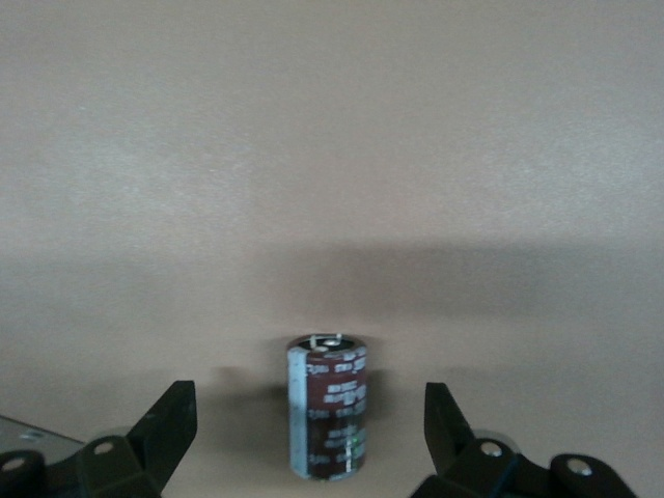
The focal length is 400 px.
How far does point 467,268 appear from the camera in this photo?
0.549ft

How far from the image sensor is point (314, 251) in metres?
0.17

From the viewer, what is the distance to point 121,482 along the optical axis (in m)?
0.09

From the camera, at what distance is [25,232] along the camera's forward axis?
163mm

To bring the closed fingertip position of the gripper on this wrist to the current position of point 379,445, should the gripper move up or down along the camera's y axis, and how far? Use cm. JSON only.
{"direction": "down", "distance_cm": 2.0}

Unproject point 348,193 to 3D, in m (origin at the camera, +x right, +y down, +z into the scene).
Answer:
(0.005, -0.024, 0.164)

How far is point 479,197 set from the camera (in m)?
0.17

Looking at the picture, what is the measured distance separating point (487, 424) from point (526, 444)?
0.065ft

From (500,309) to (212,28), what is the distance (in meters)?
0.17

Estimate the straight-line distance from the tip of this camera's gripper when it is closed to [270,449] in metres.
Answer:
0.03

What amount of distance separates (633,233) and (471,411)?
0.10 meters

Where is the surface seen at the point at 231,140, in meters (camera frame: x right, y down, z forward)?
(-0.042, -0.046, 0.162)

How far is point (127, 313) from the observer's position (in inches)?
6.53

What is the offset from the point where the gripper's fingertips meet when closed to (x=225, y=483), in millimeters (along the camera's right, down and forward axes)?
(-37, 37, 7)

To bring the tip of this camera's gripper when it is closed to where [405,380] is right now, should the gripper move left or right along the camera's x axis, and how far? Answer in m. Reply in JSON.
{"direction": "right", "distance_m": 0.040}

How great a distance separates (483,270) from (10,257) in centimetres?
19.5

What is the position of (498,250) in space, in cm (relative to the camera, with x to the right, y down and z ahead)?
(6.8, -0.1, 16.7)

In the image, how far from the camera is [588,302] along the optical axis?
0.555ft

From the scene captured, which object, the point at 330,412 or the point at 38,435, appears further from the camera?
the point at 38,435

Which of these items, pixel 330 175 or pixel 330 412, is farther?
pixel 330 175

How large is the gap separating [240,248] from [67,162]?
3.06 inches

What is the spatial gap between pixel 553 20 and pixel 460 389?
15.7 cm

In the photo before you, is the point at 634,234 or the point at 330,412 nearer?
the point at 330,412

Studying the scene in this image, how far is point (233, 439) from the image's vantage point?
17.0 cm

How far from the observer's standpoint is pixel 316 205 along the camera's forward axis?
0.17 meters
